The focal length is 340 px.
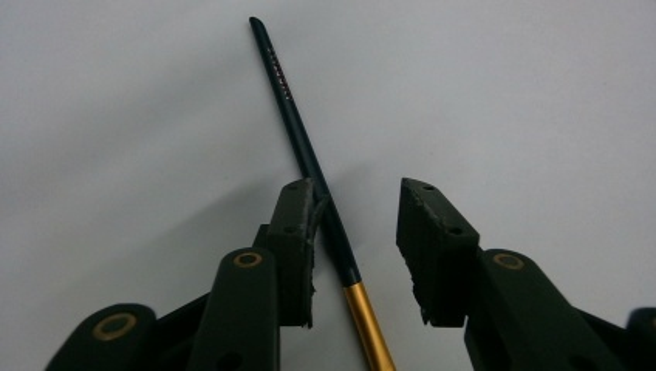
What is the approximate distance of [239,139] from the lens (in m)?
0.13

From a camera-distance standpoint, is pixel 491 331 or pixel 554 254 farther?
pixel 554 254

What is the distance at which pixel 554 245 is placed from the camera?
13.7cm

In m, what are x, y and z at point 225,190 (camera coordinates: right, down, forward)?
(-0.038, 0.002, 0.124)

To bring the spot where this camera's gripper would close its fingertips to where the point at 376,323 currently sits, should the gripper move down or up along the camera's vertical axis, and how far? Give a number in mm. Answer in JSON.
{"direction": "down", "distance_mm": 42}

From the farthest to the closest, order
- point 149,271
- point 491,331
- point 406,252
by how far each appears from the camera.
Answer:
point 149,271 → point 406,252 → point 491,331

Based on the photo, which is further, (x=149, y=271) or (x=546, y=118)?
(x=546, y=118)

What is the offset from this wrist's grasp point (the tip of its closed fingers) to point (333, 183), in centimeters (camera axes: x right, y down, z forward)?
(-0.8, -0.8, 1.6)

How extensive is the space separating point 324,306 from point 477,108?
10.2 centimetres

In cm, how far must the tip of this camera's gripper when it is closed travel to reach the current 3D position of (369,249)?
2.2

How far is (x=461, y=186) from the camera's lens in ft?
0.45

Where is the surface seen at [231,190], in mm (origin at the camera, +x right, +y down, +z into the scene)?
(-36, 2, 124)

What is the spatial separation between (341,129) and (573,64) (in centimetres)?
11.3

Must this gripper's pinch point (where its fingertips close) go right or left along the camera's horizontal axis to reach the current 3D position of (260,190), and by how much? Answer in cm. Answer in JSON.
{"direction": "left", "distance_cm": 3.5}

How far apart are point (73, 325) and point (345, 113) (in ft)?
0.40

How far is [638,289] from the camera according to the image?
139 mm

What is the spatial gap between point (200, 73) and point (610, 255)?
183 mm

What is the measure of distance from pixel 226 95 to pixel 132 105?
0.03m

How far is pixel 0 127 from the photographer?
0.12 meters

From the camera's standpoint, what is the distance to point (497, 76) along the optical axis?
0.477 ft

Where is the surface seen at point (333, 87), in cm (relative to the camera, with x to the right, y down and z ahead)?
(0.2, -4.0, 13.5)

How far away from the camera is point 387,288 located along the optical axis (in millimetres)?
126

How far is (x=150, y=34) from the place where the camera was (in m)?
0.13

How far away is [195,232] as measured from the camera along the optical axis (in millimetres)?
120

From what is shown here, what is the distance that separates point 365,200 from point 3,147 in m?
0.13

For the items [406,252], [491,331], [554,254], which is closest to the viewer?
[491,331]

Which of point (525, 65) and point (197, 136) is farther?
point (525, 65)
